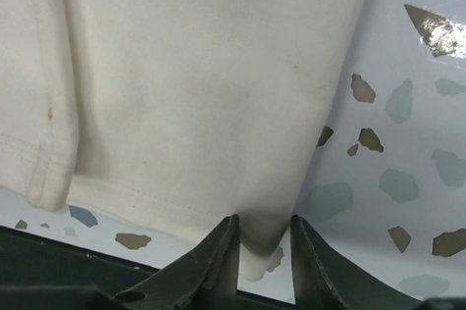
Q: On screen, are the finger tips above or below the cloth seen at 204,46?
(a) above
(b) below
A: (b) below
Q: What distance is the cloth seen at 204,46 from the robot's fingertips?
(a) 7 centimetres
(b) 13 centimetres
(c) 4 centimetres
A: (a) 7 centimetres
